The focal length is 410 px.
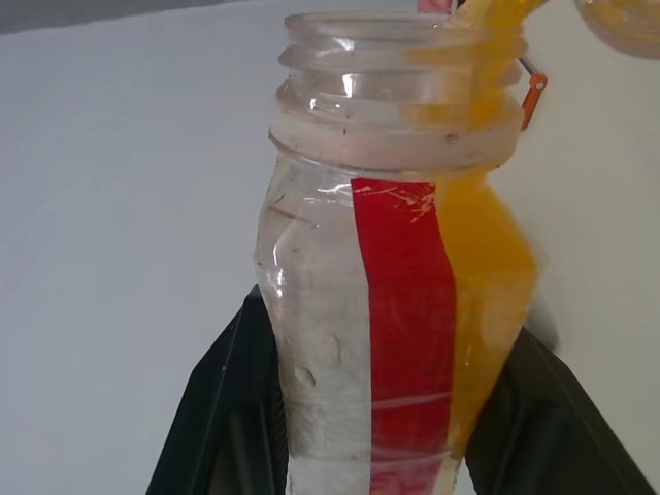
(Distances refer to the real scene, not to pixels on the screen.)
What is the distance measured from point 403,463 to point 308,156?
55mm

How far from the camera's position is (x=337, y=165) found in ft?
0.212

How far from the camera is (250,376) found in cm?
6.3

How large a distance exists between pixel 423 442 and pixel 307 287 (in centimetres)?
3.3

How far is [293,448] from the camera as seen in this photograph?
7.4cm

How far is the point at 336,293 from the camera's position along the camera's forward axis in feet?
0.203

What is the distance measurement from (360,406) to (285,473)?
2.2cm

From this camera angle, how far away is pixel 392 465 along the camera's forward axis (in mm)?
71

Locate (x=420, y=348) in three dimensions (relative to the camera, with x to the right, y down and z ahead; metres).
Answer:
(0.014, 0.014, 0.062)

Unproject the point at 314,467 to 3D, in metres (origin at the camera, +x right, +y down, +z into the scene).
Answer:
(-0.003, 0.039, 0.074)

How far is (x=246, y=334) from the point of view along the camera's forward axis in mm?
69

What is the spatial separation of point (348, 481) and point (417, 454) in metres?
0.014

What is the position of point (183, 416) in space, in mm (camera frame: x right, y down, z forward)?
(-22, 24, 60)

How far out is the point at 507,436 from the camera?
63 mm

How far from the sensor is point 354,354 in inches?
2.49

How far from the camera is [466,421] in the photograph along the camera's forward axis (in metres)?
0.068

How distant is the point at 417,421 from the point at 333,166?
0.143 feet

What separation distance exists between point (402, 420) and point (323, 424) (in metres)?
0.014
